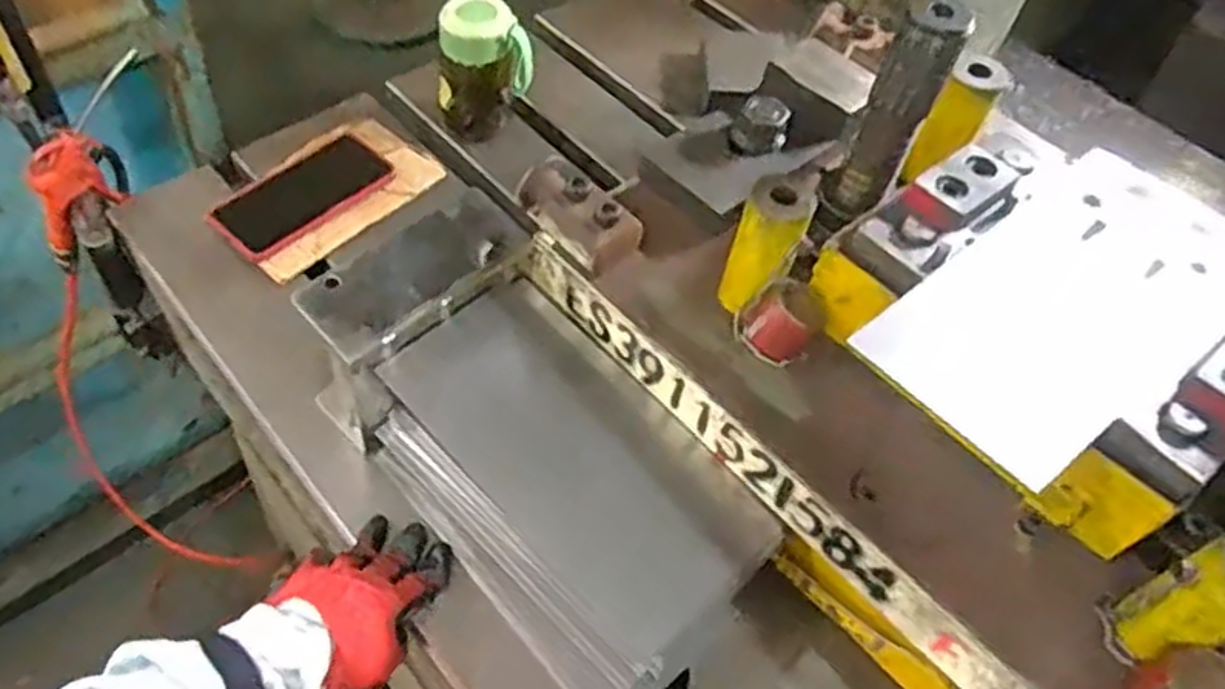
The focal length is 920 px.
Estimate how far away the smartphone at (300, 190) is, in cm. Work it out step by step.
Opposite edges: (230, 239), (371, 147)
Real span across the line of sight ≈ 15.4 cm
Apparent span = √((371 − 230)² + (239 − 147)²) = 168 px
Depth = focal length × real span / apparent span = 920 × 15.4 / 168 = 84.3 cm
